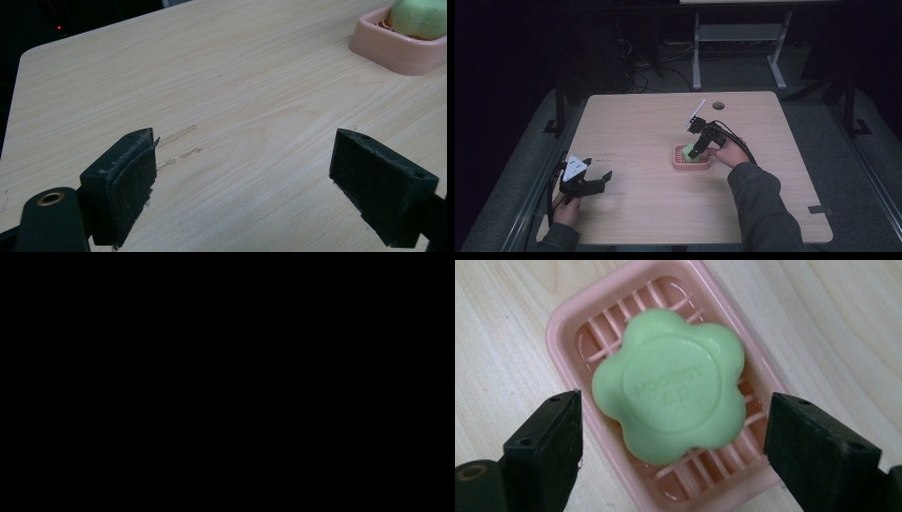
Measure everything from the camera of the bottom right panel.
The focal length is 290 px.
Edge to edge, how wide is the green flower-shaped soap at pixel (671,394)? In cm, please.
5.9 centimeters
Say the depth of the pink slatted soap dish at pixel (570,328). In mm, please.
141 millimeters
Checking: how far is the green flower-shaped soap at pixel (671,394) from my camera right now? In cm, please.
11.5 centimeters
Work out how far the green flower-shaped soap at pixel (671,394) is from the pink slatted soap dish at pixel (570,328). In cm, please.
6.2 centimeters
